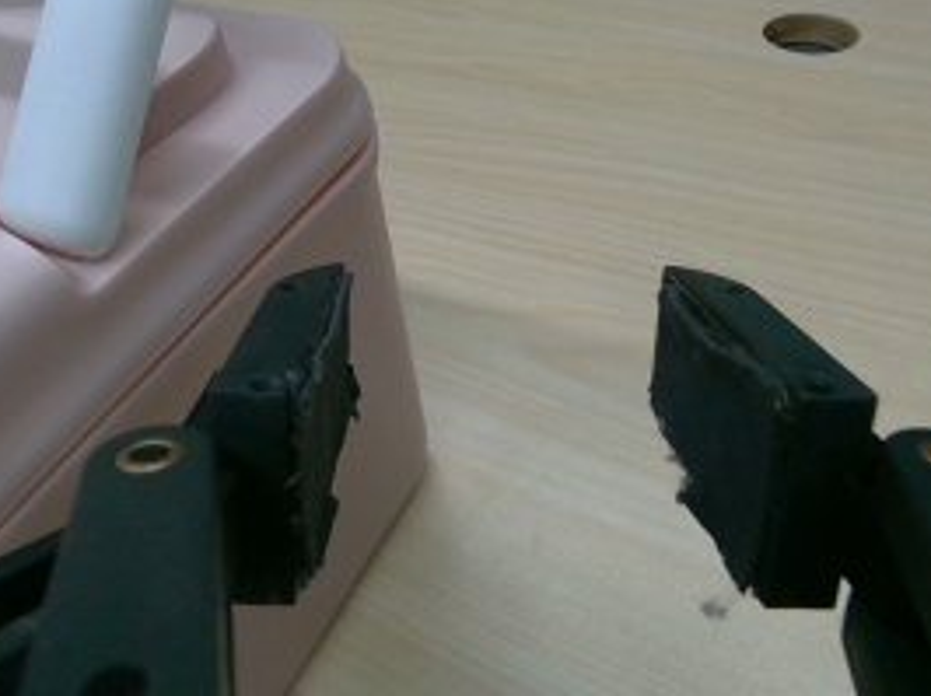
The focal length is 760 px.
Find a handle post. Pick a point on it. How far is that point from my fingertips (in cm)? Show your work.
Where the fingertips would meet: pixel (496, 319), depth ≈ 11.2 cm
Handle post: pixel (103, 50), depth ≈ 11.0 cm
Forward = object depth - fingertip depth = 11.0 - 11.2 = -0.2 cm
Right of the fingertips ≈ -5.7 cm
Down from the fingertips ≈ -3.9 cm
Total distance = √(forward² + right² + down²) = √((-0.2)² + (-5.7)² + (-3.9)²) = 6.9 cm
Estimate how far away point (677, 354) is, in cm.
9.0
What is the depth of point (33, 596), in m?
0.065
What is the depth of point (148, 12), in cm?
11.2
